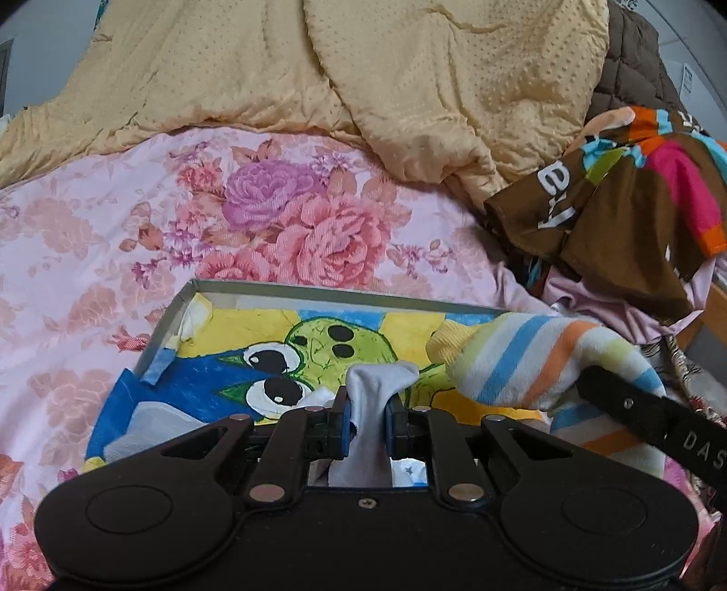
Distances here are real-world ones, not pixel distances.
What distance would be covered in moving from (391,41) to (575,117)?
16.02 inches

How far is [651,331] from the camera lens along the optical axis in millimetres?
311

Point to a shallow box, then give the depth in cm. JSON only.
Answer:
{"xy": [318, 291], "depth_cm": 34.4}

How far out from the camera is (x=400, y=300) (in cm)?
36.1

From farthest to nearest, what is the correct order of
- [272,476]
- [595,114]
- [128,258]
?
[595,114] > [128,258] > [272,476]

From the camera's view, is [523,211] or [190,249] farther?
[523,211]

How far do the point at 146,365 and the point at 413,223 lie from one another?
37.7cm

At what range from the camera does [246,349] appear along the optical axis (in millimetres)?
295

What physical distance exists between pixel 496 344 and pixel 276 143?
436mm

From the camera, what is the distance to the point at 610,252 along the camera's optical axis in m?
0.340

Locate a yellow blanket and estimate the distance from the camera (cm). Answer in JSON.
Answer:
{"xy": [409, 91], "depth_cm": 54.3}

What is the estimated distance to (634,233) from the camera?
32.5 cm

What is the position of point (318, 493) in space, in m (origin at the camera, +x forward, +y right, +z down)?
(0.061, -0.010, 0.036)

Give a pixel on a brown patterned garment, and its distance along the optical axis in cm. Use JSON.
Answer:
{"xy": [614, 191], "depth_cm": 35.2}

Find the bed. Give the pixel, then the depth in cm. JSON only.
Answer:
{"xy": [114, 218], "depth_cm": 30.7}

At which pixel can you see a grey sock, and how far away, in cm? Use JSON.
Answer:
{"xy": [377, 382], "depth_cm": 13.1}

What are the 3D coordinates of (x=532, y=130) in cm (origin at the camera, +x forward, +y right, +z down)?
(46.1, 27.5, -30.6)

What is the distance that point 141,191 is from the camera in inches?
13.39

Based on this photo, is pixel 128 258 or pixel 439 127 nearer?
pixel 128 258

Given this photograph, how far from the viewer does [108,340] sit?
23.0 centimetres

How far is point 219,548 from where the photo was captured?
0.138 feet

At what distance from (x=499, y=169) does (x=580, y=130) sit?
0.182 meters
